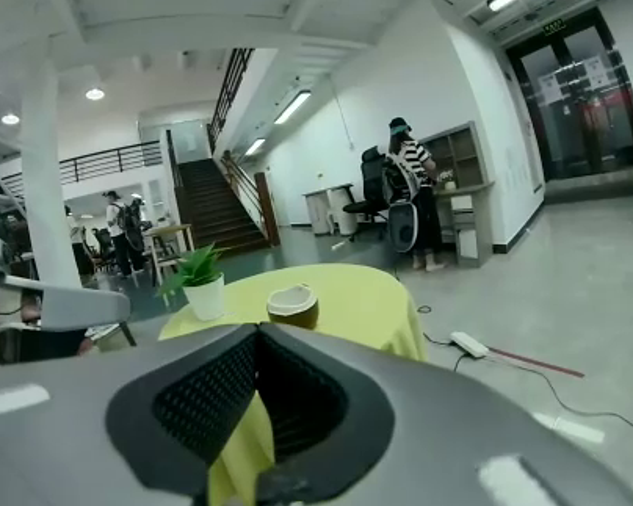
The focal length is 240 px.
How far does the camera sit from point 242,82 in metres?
3.091

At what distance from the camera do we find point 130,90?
448.8 centimetres

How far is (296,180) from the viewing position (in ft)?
16.630

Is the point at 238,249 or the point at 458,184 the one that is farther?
the point at 238,249

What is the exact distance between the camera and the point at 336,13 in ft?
6.060

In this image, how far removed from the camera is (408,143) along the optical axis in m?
2.112

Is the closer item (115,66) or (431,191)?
(431,191)

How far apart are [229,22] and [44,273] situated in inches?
108.13

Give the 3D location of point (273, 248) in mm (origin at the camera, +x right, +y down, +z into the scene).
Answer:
(-686, -67, 3795)

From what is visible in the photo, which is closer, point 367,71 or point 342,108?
point 367,71

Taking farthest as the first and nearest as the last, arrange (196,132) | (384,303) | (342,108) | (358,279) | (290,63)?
(196,132) → (342,108) → (290,63) → (358,279) → (384,303)

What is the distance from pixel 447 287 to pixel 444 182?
116.1 centimetres

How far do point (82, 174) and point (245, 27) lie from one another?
673.8 cm

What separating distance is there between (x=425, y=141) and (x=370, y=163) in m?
0.854

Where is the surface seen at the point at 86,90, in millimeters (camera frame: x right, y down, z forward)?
(-6519, -4585, 3720)

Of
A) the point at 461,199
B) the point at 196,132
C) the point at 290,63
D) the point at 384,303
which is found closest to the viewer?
the point at 384,303

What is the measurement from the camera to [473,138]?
2051mm

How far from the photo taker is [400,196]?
7.637 ft

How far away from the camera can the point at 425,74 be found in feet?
7.033

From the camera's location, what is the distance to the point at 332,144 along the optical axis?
3792mm

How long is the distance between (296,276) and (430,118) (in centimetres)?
256.9

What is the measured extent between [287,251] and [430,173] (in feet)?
6.745

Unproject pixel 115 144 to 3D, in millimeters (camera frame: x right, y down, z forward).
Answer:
(-5765, -2999, 4762)
